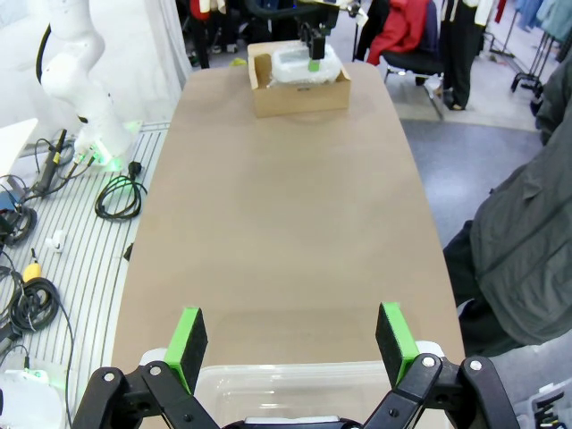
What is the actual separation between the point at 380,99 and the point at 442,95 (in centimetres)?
187.7

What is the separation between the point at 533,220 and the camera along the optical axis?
0.495 m

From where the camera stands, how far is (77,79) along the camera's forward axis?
26.20 inches

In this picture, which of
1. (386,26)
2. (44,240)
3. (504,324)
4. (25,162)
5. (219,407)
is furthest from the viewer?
(386,26)

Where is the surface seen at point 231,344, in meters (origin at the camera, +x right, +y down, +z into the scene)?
(-0.089, 0.195, 0.489)

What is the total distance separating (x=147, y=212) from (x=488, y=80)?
10.789ft

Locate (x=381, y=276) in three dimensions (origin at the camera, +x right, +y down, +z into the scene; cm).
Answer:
(16.4, 9.5, 54.5)

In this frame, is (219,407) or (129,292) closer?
(219,407)

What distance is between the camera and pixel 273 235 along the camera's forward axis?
0.601 metres

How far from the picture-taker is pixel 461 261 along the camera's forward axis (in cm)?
76.3

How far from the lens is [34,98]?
170.2cm

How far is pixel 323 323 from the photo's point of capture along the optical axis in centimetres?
50.3

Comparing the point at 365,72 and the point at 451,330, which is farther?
the point at 365,72

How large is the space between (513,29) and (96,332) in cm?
579.4

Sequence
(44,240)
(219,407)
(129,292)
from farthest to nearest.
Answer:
(44,240), (129,292), (219,407)

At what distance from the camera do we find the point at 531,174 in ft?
1.673

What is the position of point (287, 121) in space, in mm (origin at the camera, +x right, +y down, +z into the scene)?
(1, -248, 783)

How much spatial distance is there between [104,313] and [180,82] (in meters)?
1.898

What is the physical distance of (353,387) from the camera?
43.7 centimetres

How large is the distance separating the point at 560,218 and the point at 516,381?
3.995 ft

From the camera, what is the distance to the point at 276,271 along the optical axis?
560 millimetres

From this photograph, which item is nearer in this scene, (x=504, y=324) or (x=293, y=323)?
(x=293, y=323)

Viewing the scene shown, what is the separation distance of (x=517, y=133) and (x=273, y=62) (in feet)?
7.927
